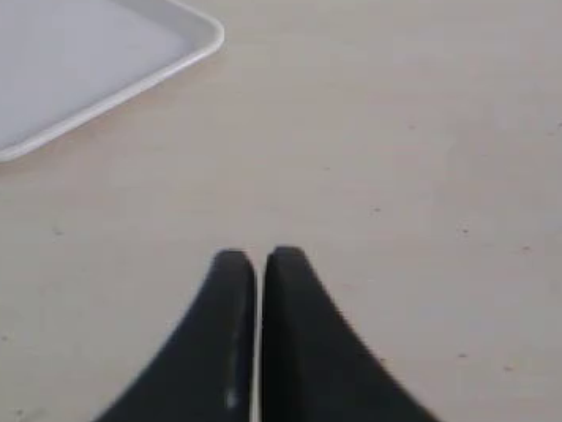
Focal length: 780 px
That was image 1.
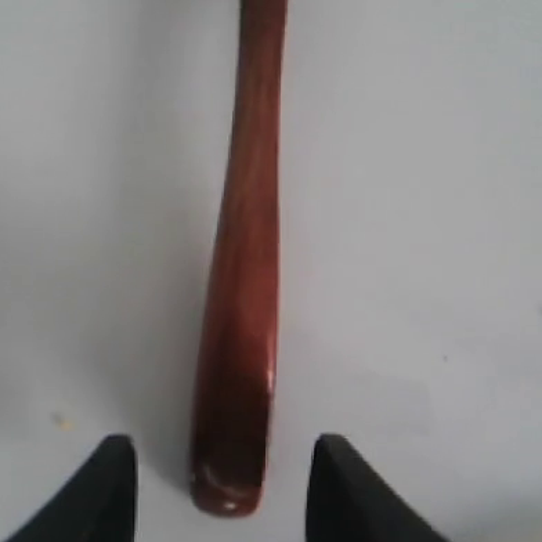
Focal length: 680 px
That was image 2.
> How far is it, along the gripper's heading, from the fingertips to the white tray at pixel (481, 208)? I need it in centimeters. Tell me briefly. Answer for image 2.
3.3 cm ahead.
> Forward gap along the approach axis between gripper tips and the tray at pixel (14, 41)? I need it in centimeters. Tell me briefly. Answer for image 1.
Estimated 41.1 cm.
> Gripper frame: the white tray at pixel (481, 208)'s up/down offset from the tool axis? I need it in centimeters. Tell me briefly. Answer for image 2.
Shift 4.2 cm up to line up.
